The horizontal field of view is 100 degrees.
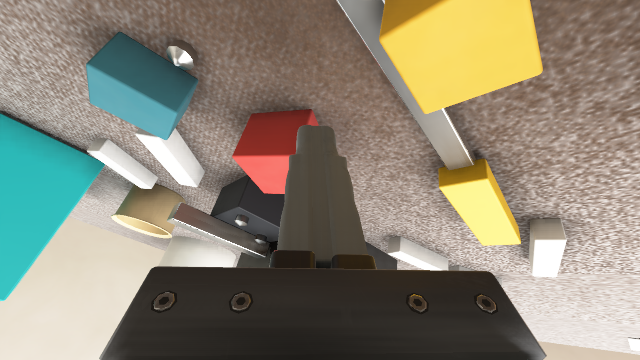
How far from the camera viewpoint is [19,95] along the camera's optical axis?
0.300 metres

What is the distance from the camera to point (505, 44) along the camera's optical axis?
0.346 ft

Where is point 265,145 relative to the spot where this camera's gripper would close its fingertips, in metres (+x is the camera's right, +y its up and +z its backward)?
(-0.041, 0.002, -0.049)

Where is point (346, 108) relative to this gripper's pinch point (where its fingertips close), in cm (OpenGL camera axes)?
(2.4, 3.2, -5.1)

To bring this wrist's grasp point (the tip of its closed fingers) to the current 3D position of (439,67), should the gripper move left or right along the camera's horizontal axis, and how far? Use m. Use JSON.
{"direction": "right", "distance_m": 0.055}

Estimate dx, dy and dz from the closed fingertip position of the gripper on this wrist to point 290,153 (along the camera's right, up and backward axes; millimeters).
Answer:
(-19, -6, -37)

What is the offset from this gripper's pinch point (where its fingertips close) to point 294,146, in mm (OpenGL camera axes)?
(-17, 0, -39)

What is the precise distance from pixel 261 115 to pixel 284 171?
5.7cm

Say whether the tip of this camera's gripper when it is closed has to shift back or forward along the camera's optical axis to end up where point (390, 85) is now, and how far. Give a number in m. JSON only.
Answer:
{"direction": "forward", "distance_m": 0.025}

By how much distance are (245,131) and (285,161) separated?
5.2 cm

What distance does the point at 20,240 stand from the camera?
32.0 centimetres

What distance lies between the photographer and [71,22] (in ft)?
0.660

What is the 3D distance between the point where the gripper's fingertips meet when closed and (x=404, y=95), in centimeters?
6.8

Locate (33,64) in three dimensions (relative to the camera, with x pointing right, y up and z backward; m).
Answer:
(-0.264, 0.106, -0.251)

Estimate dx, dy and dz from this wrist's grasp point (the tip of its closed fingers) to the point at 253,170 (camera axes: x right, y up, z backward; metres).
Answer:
(-0.054, -0.017, -0.065)

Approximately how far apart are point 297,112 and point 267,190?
0.080 meters

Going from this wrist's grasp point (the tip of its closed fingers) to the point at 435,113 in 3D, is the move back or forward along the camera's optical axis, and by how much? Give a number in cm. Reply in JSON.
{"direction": "forward", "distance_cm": 2.2}

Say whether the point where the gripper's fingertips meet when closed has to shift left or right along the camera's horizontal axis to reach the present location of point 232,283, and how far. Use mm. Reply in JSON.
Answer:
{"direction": "left", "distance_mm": 16}

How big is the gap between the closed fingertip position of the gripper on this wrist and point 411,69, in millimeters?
67

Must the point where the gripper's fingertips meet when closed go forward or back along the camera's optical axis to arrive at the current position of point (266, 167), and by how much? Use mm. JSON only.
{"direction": "forward", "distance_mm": 57}
